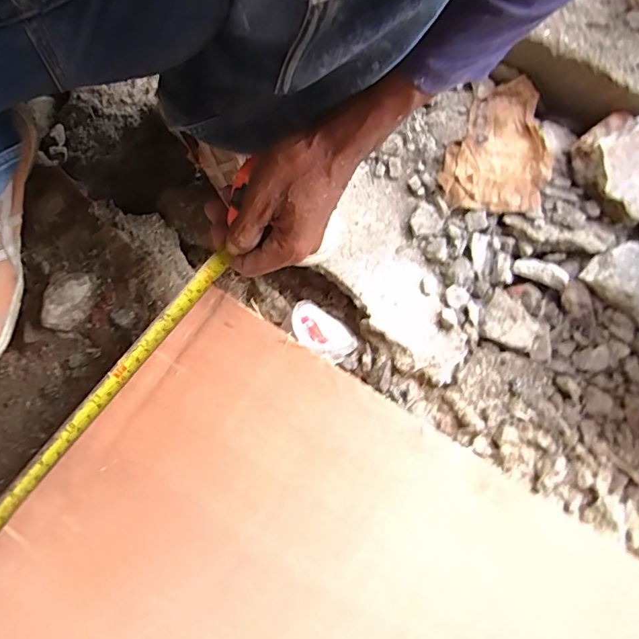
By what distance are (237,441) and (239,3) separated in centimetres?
30.1

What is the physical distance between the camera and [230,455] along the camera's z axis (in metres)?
0.376

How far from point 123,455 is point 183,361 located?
0.083 m

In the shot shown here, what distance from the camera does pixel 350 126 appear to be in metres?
0.312

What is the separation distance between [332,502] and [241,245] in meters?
0.206

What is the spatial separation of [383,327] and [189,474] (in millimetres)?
248

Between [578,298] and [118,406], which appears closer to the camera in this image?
[118,406]

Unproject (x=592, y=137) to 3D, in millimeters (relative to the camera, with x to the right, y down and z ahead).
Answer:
(326, -219, 578)

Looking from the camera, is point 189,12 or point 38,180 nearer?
point 189,12

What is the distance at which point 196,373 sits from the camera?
389mm

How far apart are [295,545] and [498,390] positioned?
0.284 m

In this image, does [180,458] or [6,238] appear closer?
[180,458]

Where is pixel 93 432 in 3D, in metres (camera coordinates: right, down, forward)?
(-0.174, 0.086, 0.367)

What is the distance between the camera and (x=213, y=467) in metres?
0.372

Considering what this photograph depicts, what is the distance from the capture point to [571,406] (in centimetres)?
53.3

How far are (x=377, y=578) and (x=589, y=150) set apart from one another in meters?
0.510

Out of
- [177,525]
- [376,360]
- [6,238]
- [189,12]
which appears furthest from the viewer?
[376,360]

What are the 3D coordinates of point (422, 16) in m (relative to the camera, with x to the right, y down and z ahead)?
(0.048, -0.142, 0.218)

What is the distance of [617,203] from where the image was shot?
56.9 cm

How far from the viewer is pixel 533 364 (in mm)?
545

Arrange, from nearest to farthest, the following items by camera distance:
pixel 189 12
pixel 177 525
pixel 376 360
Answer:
pixel 189 12 < pixel 177 525 < pixel 376 360

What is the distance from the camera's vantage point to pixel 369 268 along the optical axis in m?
0.538

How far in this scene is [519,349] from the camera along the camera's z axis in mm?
548
